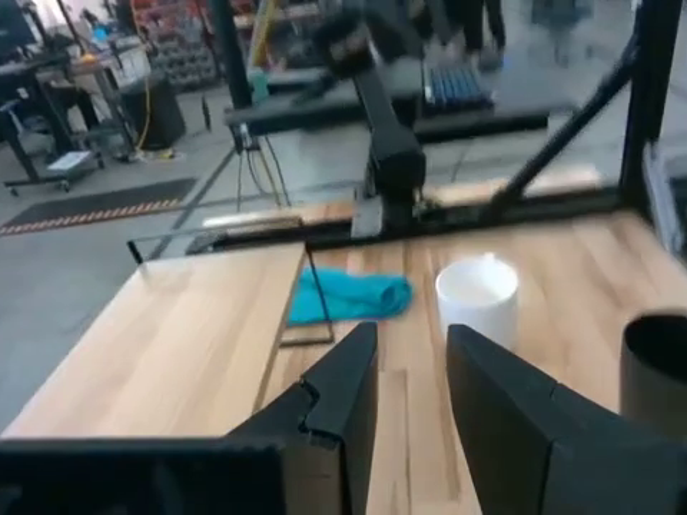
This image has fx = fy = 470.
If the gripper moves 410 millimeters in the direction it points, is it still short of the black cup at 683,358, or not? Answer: No.
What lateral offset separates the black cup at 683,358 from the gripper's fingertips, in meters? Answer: 0.238 meters right.
